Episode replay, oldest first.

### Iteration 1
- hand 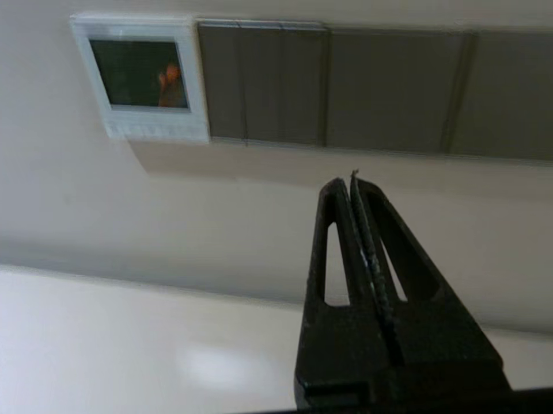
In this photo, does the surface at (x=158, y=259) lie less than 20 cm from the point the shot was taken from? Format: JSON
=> {"result": false}

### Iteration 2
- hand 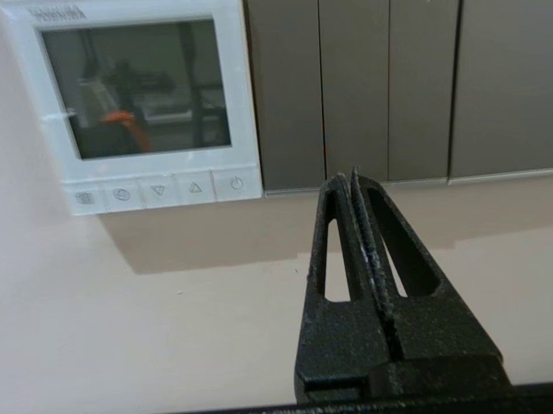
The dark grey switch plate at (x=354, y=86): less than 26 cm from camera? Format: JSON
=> {"result": true}
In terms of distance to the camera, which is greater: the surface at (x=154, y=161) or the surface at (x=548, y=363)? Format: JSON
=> {"result": "surface at (x=548, y=363)"}
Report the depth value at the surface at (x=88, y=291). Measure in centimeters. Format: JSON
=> {"result_cm": 19.5}

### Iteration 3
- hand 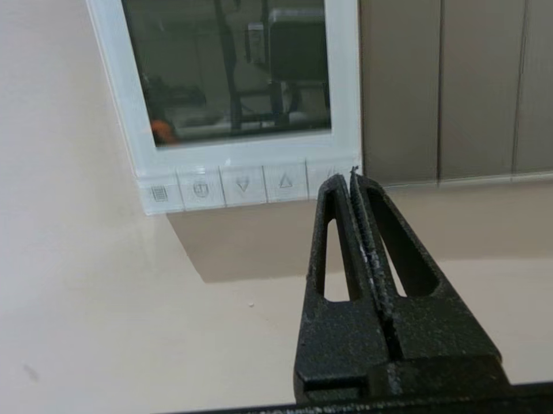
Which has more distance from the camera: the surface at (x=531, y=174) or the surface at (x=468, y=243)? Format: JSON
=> {"result": "surface at (x=468, y=243)"}
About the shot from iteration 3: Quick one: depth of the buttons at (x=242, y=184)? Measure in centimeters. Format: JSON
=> {"result_cm": 13.5}
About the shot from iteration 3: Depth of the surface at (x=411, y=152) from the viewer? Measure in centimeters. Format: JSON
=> {"result_cm": 13.2}
